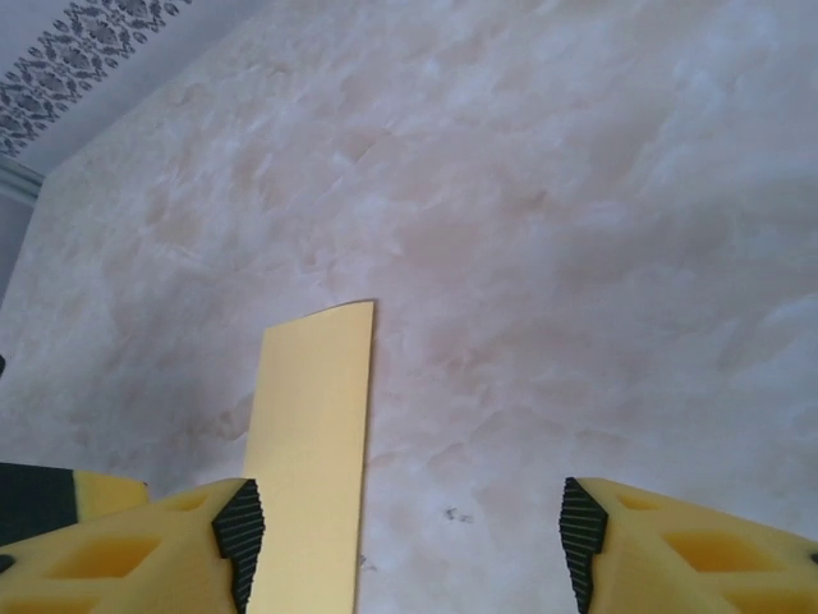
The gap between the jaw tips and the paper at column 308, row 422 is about 20 centimeters.
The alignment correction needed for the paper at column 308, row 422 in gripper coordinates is 6 centimeters to the left and 11 centimeters down.
